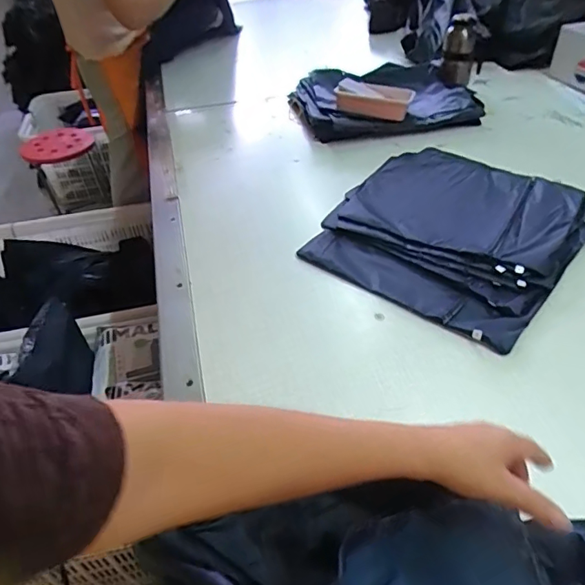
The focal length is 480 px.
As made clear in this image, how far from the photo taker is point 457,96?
1.123 meters

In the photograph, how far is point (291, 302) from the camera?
0.699 m

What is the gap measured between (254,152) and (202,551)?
762mm

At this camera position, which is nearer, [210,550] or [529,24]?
[210,550]

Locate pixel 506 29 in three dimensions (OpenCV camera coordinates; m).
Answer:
(0.626, -0.769, 1.407)

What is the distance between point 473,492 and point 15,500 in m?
0.309

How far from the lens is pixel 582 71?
1190 mm

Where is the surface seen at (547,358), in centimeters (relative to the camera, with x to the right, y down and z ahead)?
(31.3, 8.0, 59.1)

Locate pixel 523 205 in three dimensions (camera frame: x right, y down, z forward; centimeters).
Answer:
(39.5, -14.9, 82.1)

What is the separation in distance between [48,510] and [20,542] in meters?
0.015

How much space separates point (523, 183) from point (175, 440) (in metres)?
0.808

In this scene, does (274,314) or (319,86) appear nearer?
(274,314)

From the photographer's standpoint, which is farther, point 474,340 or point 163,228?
point 163,228

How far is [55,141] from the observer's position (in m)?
1.878

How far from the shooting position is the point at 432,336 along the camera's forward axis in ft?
2.070

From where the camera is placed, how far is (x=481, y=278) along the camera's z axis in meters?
0.695

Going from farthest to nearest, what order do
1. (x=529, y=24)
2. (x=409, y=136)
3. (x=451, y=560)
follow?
1. (x=529, y=24)
2. (x=409, y=136)
3. (x=451, y=560)

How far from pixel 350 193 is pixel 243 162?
0.779ft

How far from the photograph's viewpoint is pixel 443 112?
107.5 cm

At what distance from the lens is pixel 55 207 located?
237.4 centimetres

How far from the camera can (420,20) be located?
1.614 m

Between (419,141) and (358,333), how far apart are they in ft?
1.839

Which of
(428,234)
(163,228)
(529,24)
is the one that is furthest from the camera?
(529,24)
